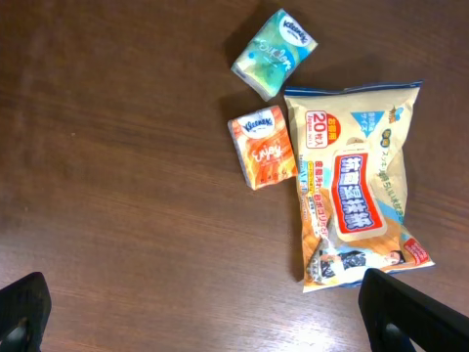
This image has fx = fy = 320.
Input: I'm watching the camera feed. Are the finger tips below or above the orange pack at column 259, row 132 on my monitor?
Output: below
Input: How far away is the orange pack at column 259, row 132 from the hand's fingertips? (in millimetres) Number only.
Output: 235
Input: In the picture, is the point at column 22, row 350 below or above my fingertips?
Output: below
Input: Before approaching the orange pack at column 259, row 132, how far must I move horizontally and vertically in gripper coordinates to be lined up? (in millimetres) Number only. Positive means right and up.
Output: 51, -26
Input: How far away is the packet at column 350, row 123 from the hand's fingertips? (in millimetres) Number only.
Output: 281
